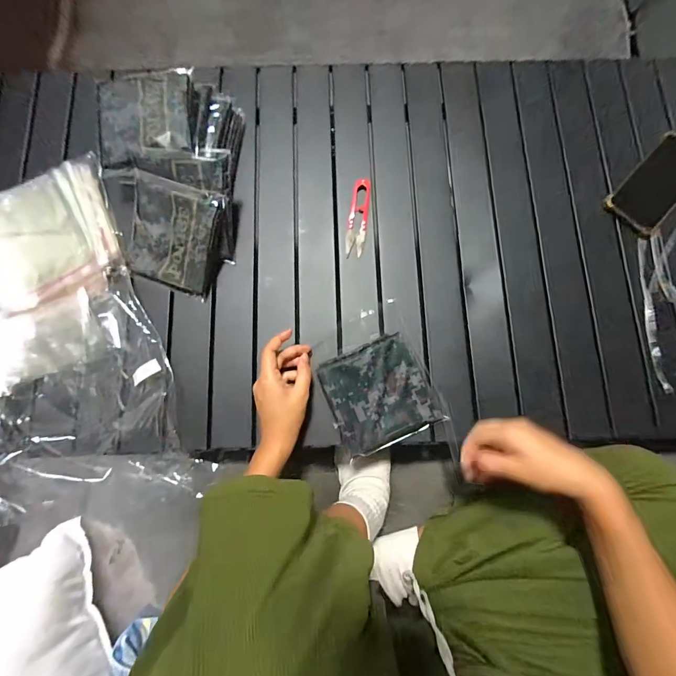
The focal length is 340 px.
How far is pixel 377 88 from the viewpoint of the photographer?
0.534 metres

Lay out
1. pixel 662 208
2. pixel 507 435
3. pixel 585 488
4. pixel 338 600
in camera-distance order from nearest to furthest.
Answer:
pixel 338 600 → pixel 585 488 → pixel 507 435 → pixel 662 208

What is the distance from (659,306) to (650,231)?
110 millimetres

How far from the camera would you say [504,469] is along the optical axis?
0.340 meters

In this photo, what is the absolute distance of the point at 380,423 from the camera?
0.427 metres

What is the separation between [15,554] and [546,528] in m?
0.659

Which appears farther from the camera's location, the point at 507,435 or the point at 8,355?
the point at 8,355

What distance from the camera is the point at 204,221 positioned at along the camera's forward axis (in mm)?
433

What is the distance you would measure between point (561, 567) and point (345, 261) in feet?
1.436

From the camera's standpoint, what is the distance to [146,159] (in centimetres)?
43.6

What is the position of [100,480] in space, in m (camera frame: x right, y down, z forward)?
(-0.301, 0.180, 0.425)

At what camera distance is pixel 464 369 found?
1.494 feet

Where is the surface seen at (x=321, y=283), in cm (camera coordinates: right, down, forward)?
(-2.3, -7.7, 47.3)

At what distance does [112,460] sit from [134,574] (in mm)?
155

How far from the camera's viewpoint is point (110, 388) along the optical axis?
43.8 centimetres

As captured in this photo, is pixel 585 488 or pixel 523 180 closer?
pixel 585 488

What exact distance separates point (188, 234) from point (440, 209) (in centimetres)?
36.0

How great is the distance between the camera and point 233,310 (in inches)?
18.46

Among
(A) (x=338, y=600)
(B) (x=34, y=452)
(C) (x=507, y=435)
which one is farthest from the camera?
(B) (x=34, y=452)

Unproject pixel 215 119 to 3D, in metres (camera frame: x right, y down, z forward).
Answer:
(-0.168, -0.301, 0.462)

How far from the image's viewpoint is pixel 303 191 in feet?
1.657

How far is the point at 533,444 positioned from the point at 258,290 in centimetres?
37.8
